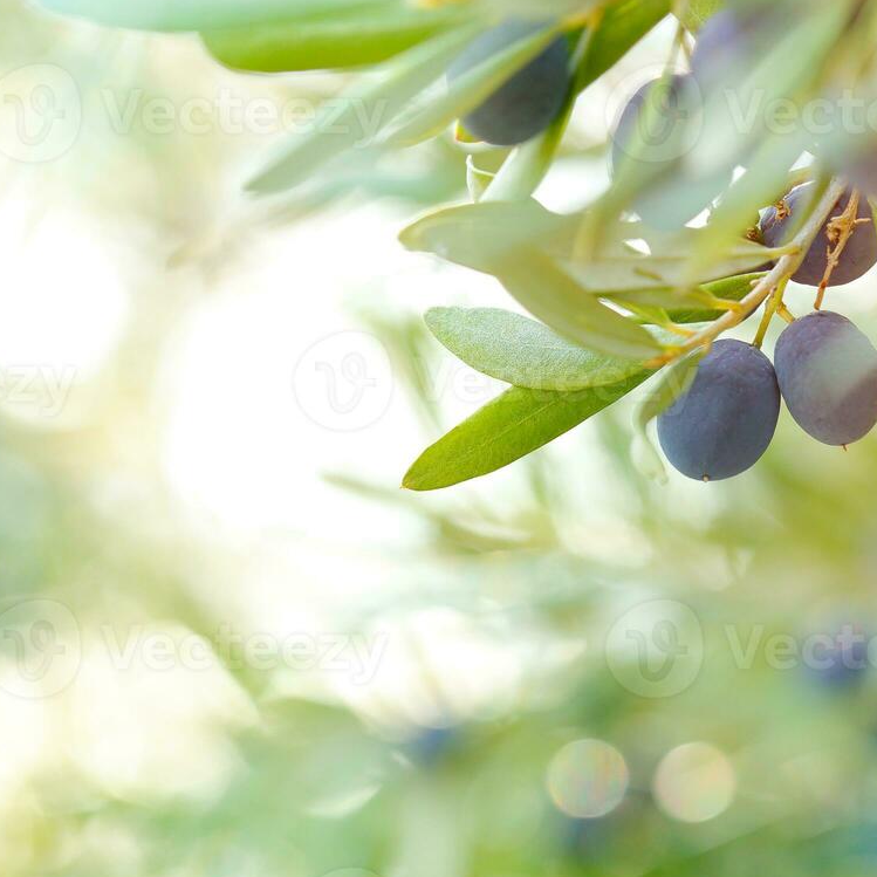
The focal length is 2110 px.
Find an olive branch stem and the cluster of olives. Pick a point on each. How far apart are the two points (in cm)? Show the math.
Olive branch stem: pixel (761, 285), depth ≈ 29.2 cm
Cluster of olives: pixel (800, 371), depth ≈ 29.1 cm
Difference in the image plane ≈ 1.3 cm
Depth difference = 29.2 - 29.1 = 0.1 cm
Straight-line distance = √(difference in the image plane² + depth difference²) = √(1.3² + 0.1²) = 1.3 cm
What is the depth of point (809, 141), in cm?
23.7
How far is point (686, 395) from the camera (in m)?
0.297
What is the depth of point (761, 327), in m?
0.300
